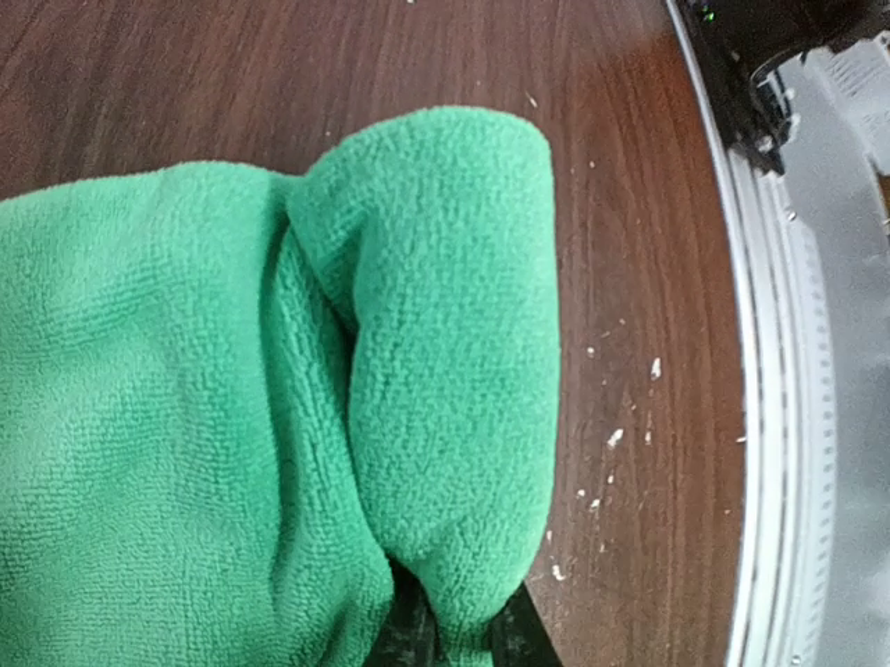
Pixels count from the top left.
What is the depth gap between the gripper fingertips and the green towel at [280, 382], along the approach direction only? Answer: 0.01 metres forward.
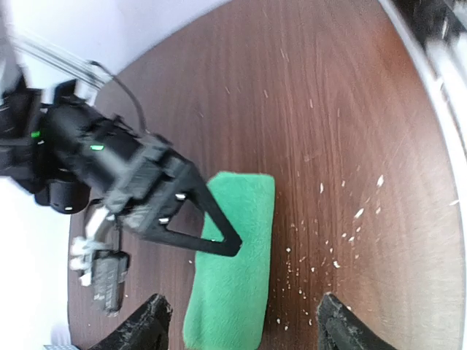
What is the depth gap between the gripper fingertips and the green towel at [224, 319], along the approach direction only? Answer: 0.04 metres forward.
